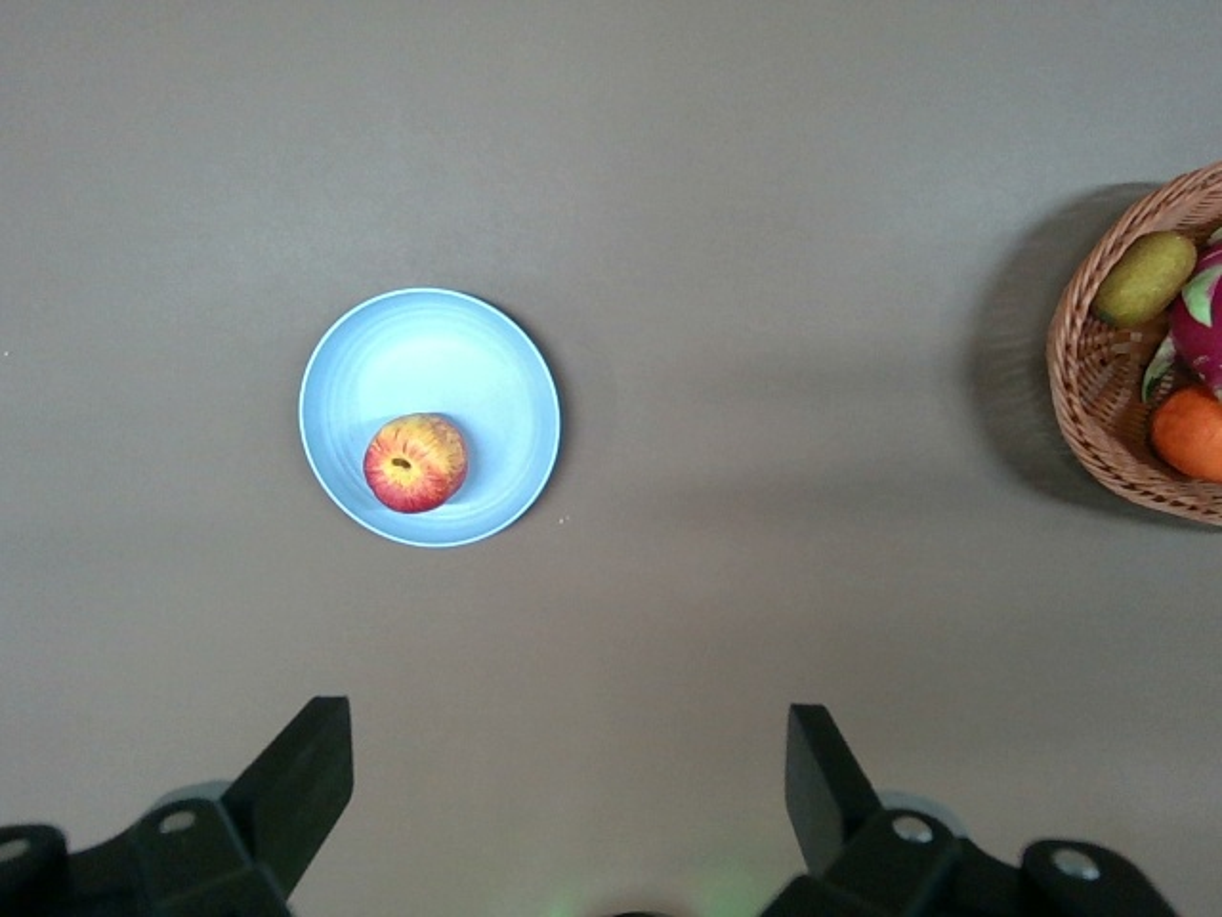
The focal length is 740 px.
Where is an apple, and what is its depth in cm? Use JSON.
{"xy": [417, 453], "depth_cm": 53.0}
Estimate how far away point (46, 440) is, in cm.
59.5
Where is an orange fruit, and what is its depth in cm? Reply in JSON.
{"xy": [1186, 425], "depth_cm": 52.2}
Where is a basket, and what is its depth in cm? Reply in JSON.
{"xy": [1096, 362], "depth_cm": 56.4}
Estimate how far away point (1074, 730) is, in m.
0.64
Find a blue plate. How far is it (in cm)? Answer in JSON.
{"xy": [409, 352], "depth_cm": 57.2}
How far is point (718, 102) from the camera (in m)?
0.54
